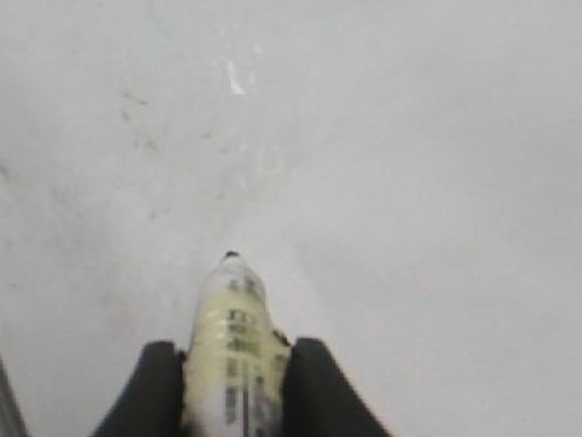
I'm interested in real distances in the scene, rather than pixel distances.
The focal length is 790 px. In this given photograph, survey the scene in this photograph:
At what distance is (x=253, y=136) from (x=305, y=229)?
0.121 feet

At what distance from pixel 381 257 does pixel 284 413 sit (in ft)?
0.437

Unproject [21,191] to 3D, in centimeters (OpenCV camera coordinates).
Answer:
(-9.9, -1.0, 28.6)

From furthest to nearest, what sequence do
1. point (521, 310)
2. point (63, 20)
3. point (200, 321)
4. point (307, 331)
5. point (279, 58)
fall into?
point (63, 20) → point (279, 58) → point (307, 331) → point (521, 310) → point (200, 321)

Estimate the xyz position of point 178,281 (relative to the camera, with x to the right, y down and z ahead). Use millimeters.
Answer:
(-37, 20, 254)

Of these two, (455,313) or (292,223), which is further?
(292,223)

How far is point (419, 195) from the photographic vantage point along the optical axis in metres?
0.230

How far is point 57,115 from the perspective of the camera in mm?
287

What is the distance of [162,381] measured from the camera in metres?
0.098

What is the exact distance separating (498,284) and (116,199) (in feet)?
0.424

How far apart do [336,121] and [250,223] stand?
1.63 inches

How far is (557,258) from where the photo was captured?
21.3 cm

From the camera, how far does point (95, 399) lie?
0.839 ft

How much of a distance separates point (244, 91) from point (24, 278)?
0.337ft

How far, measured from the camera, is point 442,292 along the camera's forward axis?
0.222 m

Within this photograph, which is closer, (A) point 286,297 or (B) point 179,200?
(A) point 286,297

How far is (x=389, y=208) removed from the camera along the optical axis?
0.762 ft

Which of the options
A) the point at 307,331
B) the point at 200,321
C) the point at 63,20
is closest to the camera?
the point at 200,321

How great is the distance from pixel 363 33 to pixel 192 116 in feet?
0.208

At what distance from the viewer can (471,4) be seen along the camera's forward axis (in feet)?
0.773

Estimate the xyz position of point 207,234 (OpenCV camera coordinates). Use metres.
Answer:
(-0.027, 0.005, 0.254)

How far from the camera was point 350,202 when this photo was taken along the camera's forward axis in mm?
237

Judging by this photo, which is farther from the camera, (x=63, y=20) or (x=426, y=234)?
(x=63, y=20)
